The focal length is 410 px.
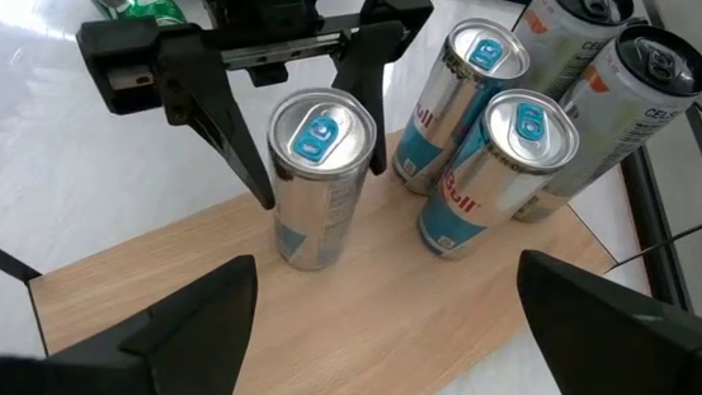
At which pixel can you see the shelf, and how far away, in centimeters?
[362, 324], 28.4 centimeters

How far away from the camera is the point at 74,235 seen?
327 millimetres

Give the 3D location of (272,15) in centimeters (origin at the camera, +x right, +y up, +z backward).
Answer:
(-3.9, 9.0, -20.7)

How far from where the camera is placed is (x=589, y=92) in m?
0.249

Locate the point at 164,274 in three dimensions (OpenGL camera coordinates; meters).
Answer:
(-0.128, -0.053, -0.280)

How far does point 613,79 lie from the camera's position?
9.29 inches

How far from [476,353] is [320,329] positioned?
0.362ft

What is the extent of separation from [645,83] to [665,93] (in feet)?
0.039

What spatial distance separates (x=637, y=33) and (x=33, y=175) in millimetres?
457

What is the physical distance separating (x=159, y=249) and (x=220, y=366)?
235 millimetres

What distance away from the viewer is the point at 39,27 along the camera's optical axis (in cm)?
42.7

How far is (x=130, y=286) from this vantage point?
27.2 cm

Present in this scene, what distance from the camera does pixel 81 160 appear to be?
36.1 cm

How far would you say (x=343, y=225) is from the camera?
247mm

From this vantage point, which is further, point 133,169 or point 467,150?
point 133,169

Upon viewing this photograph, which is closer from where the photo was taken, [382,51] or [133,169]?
[382,51]

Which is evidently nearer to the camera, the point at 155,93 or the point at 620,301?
the point at 620,301

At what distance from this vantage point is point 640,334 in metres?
0.070
